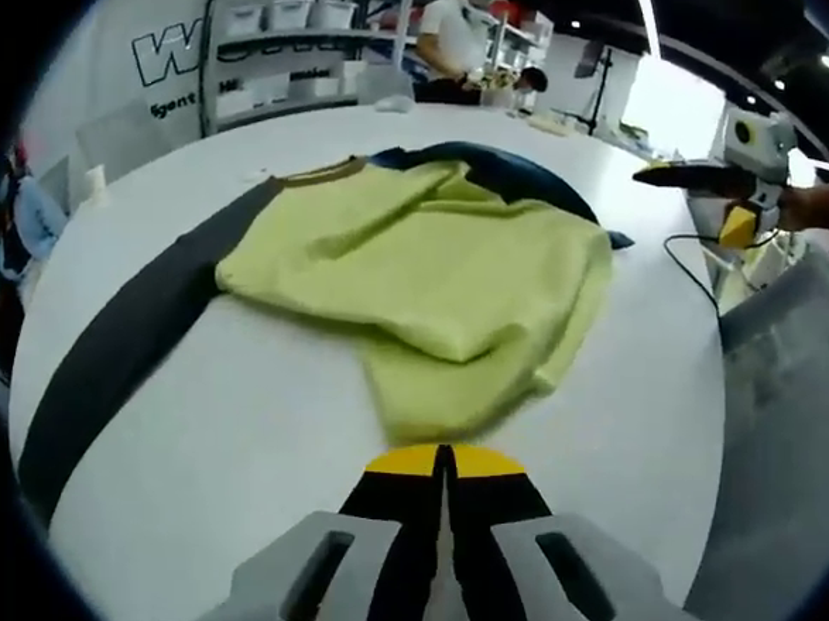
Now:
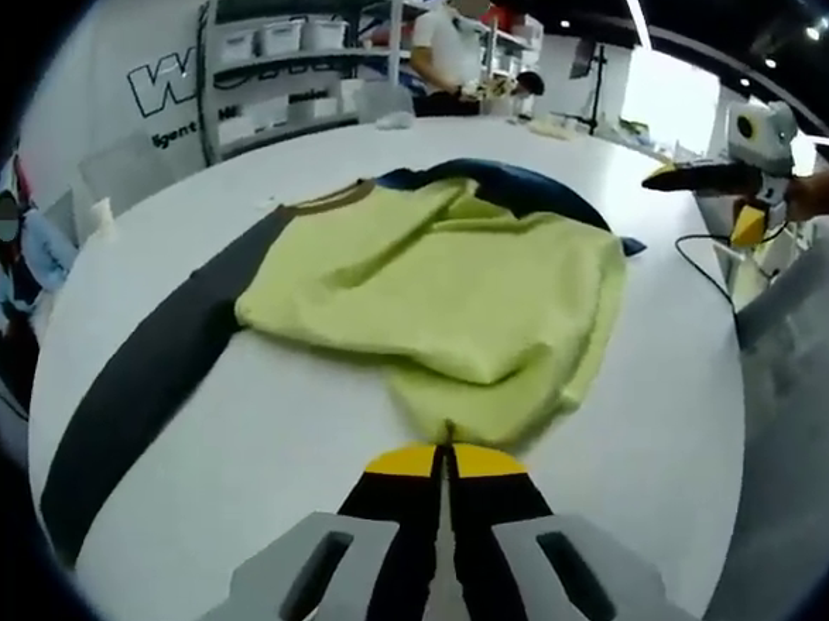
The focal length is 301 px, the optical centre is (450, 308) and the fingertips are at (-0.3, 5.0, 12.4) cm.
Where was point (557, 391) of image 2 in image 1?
[530, 373]
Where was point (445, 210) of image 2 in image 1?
[434, 191]
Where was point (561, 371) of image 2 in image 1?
[535, 354]
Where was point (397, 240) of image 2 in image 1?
[383, 216]
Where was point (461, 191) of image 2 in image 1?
[452, 173]
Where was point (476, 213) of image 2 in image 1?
[465, 196]
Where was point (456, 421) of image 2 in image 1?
[427, 396]
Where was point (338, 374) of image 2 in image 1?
[315, 341]
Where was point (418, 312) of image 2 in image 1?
[398, 286]
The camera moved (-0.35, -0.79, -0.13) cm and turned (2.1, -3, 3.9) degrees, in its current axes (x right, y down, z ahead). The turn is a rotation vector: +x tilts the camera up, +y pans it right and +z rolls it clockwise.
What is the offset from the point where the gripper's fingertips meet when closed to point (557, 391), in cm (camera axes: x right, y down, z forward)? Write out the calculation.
Match in image 1: (530, 373)
Lens distortion: too large to triangulate
Estimated depth: about 14.6 cm
Right of the camera: about 5.6 cm
Down from the camera: about 4.3 cm
Offset = (right, down, depth) - fingertips = (5.6, 4.3, 14.6) - (-0.3, 5.0, 12.4) = (5.9, -0.7, 2.2) cm
Would closing now pinch that exact spot? no
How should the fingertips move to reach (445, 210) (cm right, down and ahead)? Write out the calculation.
Match in image 1: (434, 191)
Lens distortion: small
Corrected for the turn = (434, 191) rotated by (-2.1, 3, -3.9) degrees = (442, 205)
Disparity in y = 205 - 210 = -5 px, too small to triangulate
Estimated depth: about 29.6 cm
Right of the camera: about -0.5 cm
Down from the camera: about -10.0 cm
Offset = (right, down, depth) - fingertips = (-0.5, -10.0, 29.6) - (-0.3, 5.0, 12.4) = (-0.2, -15.0, 17.2) cm
Would closing now pinch that exact spot? no
